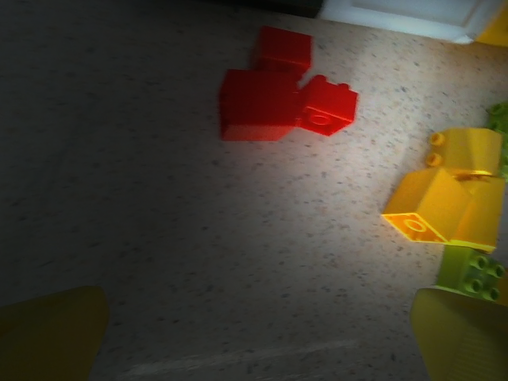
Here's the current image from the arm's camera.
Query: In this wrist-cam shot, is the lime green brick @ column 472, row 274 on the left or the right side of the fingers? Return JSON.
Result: {"answer": "right"}
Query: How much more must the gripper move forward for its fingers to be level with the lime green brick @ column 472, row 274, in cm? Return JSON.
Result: {"answer_cm": 9.4}
